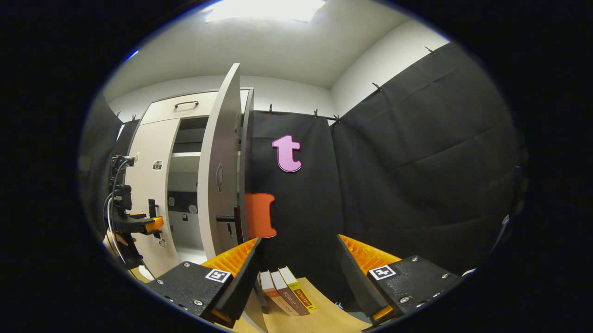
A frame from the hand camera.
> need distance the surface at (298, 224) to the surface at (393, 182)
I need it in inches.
around 27.3 inches
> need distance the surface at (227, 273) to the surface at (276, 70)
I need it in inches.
around 120.4 inches
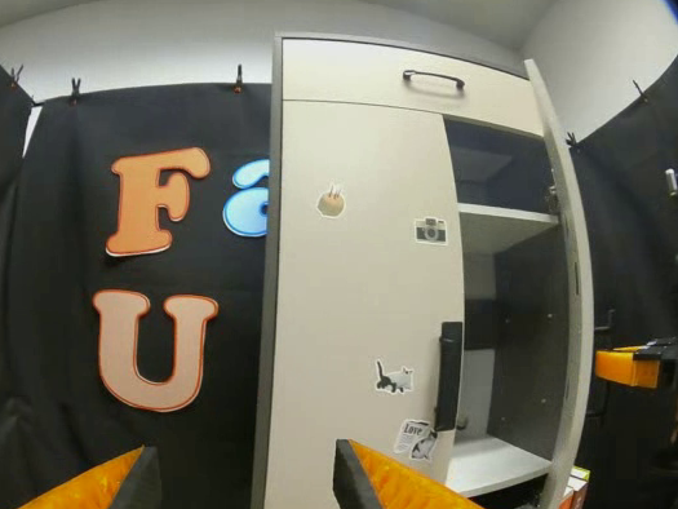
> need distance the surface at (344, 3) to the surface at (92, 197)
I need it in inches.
around 90.9 inches
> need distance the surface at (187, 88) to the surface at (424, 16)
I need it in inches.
around 89.6 inches
